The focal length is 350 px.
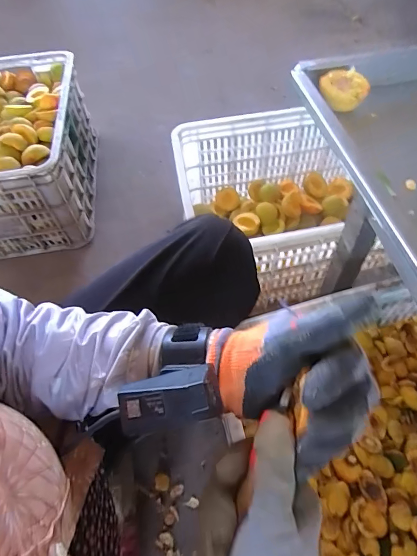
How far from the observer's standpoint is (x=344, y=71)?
525mm

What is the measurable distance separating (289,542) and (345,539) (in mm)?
389

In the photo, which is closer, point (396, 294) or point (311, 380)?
point (311, 380)

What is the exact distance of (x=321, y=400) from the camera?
0.227 metres

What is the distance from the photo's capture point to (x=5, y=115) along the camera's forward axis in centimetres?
80.0

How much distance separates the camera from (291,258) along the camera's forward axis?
0.640 m

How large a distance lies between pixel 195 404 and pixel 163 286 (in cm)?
22.2

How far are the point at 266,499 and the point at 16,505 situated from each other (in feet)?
0.476

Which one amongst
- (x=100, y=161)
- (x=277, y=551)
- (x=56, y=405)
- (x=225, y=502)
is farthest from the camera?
(x=100, y=161)

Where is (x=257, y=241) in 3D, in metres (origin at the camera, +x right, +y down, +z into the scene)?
(0.081, -0.065, 0.577)

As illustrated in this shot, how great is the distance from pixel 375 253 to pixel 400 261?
28.7 centimetres

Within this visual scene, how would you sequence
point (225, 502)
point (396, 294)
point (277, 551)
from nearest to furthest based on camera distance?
point (277, 551), point (225, 502), point (396, 294)

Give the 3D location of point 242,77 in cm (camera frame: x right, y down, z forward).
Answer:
(18.3, -109.1, 177.5)

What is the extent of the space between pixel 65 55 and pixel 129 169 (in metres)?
0.354

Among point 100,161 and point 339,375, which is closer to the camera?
point 339,375

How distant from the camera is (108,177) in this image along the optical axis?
3.559 feet

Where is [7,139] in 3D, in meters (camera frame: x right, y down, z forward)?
(-0.427, -0.300, 0.724)

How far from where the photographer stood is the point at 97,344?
297 millimetres

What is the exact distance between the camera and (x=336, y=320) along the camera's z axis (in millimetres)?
239

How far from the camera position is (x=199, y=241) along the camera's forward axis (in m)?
0.432

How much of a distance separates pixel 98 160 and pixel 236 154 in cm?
50.5

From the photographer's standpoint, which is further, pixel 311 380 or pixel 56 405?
pixel 56 405

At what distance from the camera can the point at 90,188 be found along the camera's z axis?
960 mm
